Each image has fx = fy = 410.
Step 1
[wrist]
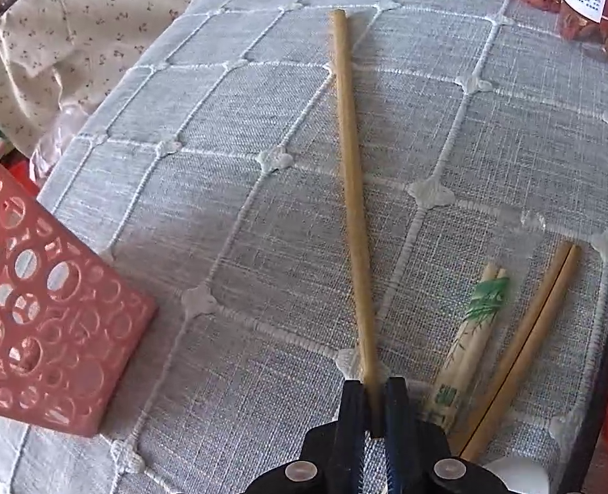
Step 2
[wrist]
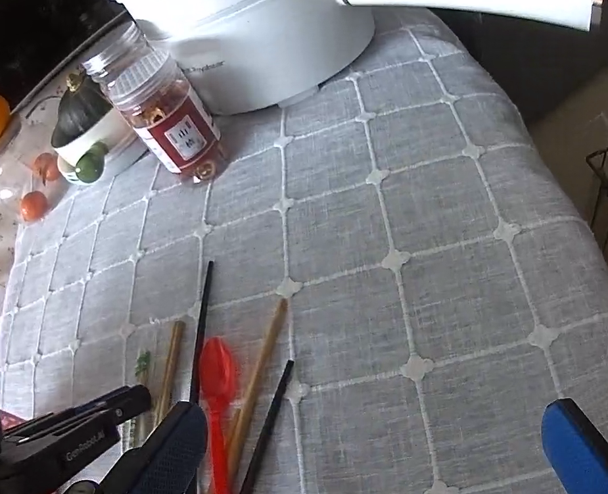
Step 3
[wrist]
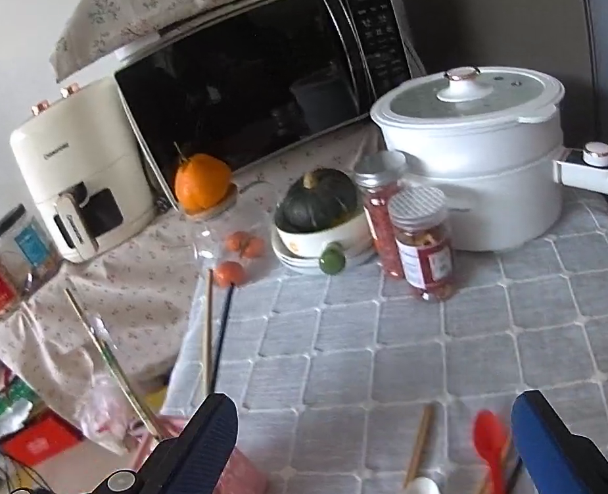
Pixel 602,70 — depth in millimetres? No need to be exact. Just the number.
415
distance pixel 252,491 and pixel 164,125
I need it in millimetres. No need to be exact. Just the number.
500
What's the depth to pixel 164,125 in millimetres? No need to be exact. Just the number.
569
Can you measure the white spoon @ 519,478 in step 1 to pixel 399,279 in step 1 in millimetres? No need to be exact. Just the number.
75
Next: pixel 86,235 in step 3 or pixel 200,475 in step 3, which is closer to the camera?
pixel 200,475 in step 3
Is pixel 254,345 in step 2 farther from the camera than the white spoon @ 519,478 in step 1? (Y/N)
Y
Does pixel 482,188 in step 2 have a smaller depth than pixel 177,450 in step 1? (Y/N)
N
